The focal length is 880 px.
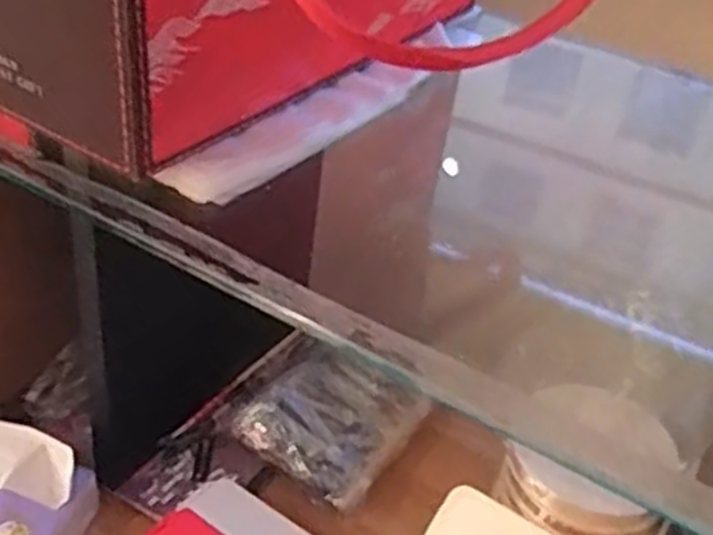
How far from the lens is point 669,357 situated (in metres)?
0.74

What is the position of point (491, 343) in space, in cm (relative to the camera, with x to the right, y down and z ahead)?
(11.8, 6.7, 76.8)

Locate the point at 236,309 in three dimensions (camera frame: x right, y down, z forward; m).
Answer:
(-0.109, 0.039, 0.794)

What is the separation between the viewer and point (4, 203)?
643mm

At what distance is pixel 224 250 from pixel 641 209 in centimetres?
42.2

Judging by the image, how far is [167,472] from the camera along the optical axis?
0.80m

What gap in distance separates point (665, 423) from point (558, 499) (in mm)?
116

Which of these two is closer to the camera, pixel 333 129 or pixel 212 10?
pixel 212 10

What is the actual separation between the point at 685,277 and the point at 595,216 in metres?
0.09

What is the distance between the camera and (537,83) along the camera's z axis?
669mm

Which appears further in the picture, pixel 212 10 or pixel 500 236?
pixel 500 236

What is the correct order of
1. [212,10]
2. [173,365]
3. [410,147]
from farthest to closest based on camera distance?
1. [173,365]
2. [410,147]
3. [212,10]

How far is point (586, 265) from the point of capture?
29.13 inches

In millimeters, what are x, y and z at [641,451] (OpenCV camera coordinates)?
(245, 158, 754)

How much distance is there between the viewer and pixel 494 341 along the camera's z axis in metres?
0.77

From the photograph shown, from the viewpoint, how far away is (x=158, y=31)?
15.93 inches

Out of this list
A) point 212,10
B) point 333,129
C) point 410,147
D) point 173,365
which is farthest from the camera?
point 173,365

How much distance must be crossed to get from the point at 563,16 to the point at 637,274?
34.0cm

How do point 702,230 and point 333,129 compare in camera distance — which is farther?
point 702,230

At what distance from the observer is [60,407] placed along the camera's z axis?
806 millimetres

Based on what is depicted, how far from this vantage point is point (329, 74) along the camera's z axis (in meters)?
0.54

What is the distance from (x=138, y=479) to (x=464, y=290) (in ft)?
1.13

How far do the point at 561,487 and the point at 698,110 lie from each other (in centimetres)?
32.0
